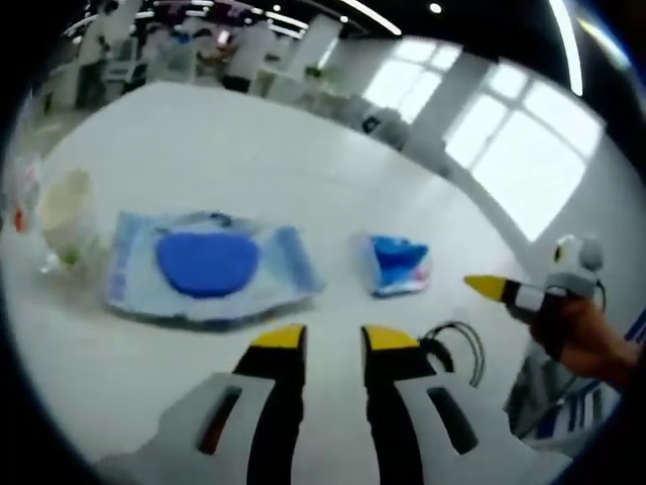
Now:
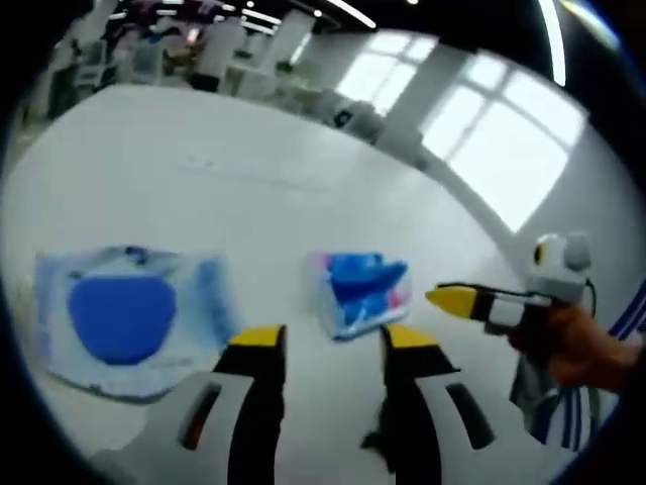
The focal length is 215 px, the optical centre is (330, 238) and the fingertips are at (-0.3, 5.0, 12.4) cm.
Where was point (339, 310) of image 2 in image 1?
[379, 272]
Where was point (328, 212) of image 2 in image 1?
[365, 204]
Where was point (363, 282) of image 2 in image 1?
[396, 254]
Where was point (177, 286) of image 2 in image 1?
[259, 244]
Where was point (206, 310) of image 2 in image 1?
[285, 262]
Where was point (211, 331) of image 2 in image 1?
[289, 277]
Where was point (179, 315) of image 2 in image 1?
[261, 265]
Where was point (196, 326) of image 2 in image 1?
[277, 274]
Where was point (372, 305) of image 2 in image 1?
[401, 276]
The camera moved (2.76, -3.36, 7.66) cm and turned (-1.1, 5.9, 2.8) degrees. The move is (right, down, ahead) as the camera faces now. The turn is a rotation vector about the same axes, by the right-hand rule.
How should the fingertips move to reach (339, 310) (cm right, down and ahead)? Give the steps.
Match in image 1: (379, 272)
Lens distortion: small
Corrected for the turn = (379, 272) rotated by (1.1, -5.9, -2.8) degrees = (358, 265)
Shift in y = 265 - 310 = -45 px
Pixels from centre = 265 - 238 = 27 px
Depth = (focal length * move down - pixels from centre * move ahead) / shift = (215 * (-3.36) - 27 * 7.66) / (-45) = (-722.4 - 206.82) / (-45) = -929.22 / (-45) = 20.6 cm
Right of the camera: about 0.8 cm
Down from the camera: about 7.2 cm
Offset = (right, down, depth) - fingertips = (0.8, 7.2, 20.6) - (-0.3, 5.0, 12.4) = (1.1, 2.2, 8.2) cm
Would the fingertips close on that exact spot? no
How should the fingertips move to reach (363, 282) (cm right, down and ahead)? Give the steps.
Match in image 1: (396, 254)
Lens distortion: small
Corrected for the turn = (396, 254) rotated by (1.1, -5.9, -2.8) degrees = (373, 247)
Shift in y = 247 - 282 = -35 px
Pixels from centre = 247 - 238 = 9 px
Depth = (focal length * move down - pixels from centre * move ahead) / shift = (215 * (-3.36) - 9 * 7.66) / (-35) = (-722.4 - 68.94) / (-35) = -791.34 / (-35) = 22.6 cm
Right of the camera = (x - centre x) * depth / focal length = (363 - 330) * 22.6 / 215 = 3.5 cm
Down from the camera = (y - centre y) * depth / focal length = (282 - 238) * 22.6 / 215 = 4.6 cm
Offset = (right, down, depth) - fingertips = (3.5, 4.6, 22.6) - (-0.3, 5.0, 12.4) = (3.8, -0.4, 10.2) cm
Would the fingertips close on that exact spot? no
